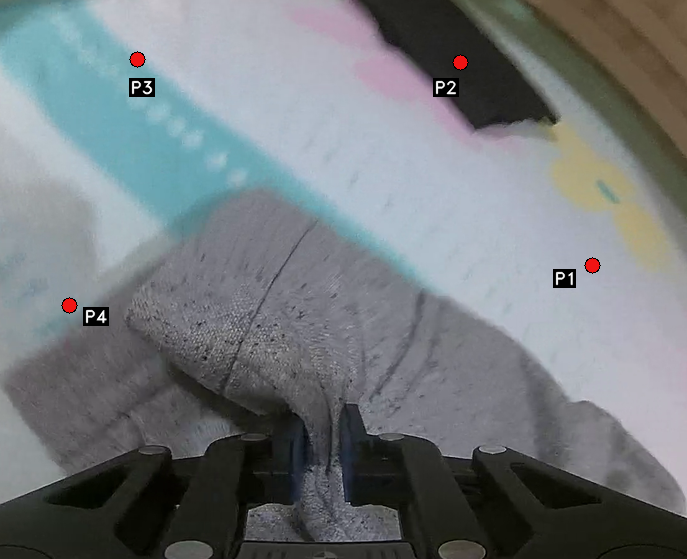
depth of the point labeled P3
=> Approx. 31.9 cm
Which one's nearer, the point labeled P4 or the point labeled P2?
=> The point labeled P4
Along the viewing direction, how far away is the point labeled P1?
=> Approx. 46.2 cm
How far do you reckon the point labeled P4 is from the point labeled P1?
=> Approx. 48.8 cm
